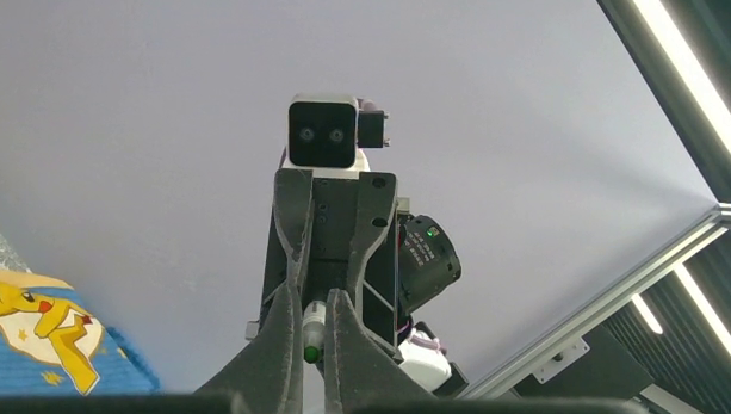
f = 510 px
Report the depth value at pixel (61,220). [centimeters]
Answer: 78.5 centimeters
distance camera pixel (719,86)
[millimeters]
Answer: 2302 millimeters
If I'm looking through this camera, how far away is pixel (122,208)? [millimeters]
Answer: 798 millimeters
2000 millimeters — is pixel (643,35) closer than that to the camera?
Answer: No
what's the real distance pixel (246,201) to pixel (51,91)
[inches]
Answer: 13.8 inches
